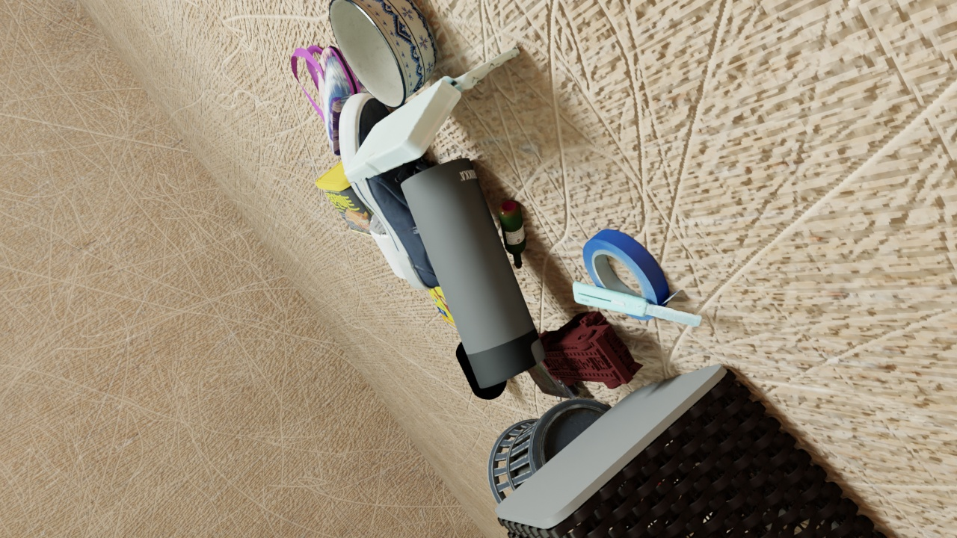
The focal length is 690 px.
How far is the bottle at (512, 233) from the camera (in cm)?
77.3
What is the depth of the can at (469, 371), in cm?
115.5
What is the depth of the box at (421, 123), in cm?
62.5
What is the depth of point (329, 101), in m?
0.863
